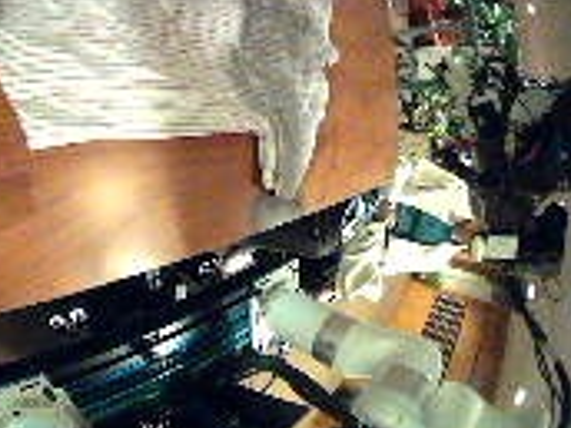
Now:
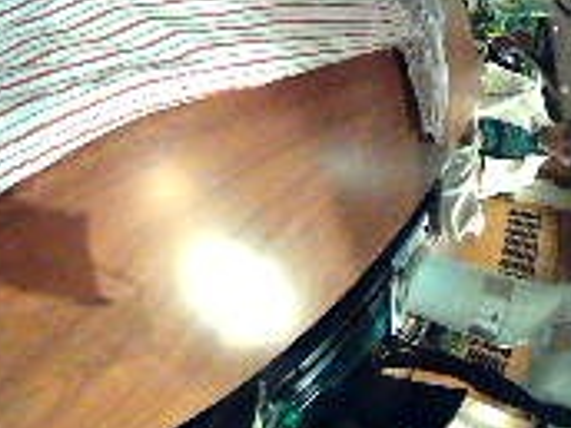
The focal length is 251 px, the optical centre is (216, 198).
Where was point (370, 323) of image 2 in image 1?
[228, 324]
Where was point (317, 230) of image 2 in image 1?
[162, 213]
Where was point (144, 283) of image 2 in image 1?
[75, 202]
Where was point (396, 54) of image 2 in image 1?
[257, 136]
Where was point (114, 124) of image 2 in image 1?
[84, 139]
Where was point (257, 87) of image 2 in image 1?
[145, 140]
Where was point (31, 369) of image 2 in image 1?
[13, 224]
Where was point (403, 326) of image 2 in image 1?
[263, 341]
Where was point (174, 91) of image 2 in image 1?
[109, 133]
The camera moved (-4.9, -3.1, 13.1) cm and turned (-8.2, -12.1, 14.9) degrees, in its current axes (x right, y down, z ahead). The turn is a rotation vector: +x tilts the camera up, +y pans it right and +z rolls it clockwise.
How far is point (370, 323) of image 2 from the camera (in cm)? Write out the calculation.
In image 1: (228, 324)
Lens distortion: too large to triangulate
Depth ~ 28.2 cm
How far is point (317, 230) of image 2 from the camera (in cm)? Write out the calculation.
In image 1: (162, 213)
Lens distortion: small
With the camera's turn undone = (162, 213) rotated by (8.2, 12.1, -14.9) degrees = (216, 184)
Shift in x = 216 - 317 = -101 px
Pixels from centre = 216 - 216 = 0 px
Depth = (focal length * move right - pixels from centre * move ahead) / shift = (251 * (-4.9) - 0 * 13.1) / (-101) = (-1229.9 - 0) / (-101) = -1229.9 / (-101) = 12.2 cm
